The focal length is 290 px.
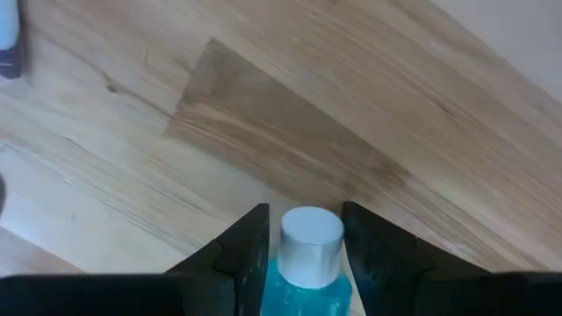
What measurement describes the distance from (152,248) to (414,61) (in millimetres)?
131

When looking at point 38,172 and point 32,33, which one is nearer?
point 32,33

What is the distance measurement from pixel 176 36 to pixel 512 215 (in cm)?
13.4

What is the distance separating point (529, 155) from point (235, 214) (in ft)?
0.352

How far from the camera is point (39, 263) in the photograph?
0.143m

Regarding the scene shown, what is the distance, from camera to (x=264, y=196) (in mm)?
112

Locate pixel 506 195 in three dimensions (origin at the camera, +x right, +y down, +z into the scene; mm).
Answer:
(80, 12, 100)

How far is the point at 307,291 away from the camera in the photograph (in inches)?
4.01

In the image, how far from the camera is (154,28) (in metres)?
0.092

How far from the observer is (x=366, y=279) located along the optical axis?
3.27 inches

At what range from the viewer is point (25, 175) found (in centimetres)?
12.2

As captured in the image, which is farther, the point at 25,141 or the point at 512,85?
the point at 25,141

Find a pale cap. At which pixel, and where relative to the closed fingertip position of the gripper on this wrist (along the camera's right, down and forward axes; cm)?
[309, 250], offset (-0.1, 1.1, -1.5)

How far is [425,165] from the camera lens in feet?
0.327

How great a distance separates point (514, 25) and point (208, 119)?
98mm

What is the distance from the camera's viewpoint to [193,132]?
0.105 metres

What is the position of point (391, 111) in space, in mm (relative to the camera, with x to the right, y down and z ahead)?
(36, -16, 94)
